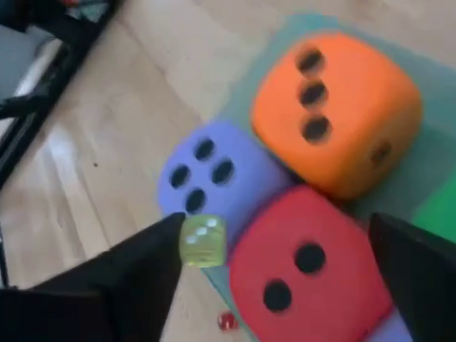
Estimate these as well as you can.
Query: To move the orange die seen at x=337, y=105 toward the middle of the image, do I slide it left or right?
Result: left
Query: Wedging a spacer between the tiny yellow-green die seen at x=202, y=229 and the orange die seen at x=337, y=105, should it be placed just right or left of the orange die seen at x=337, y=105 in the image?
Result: left
